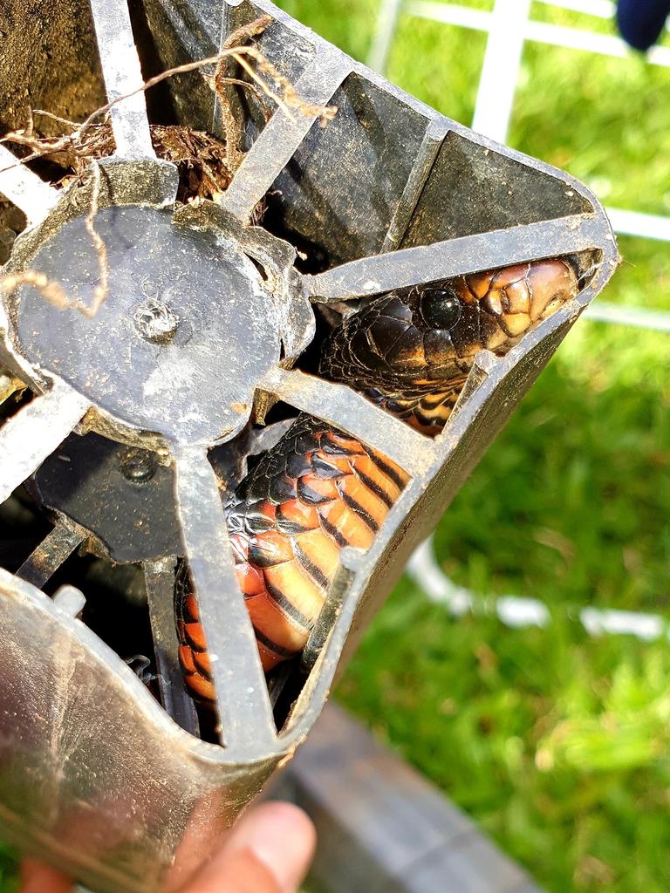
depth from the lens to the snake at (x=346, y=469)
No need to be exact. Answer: In this image, the depth of the snake at (x=346, y=469) is roughly 0.20 m.
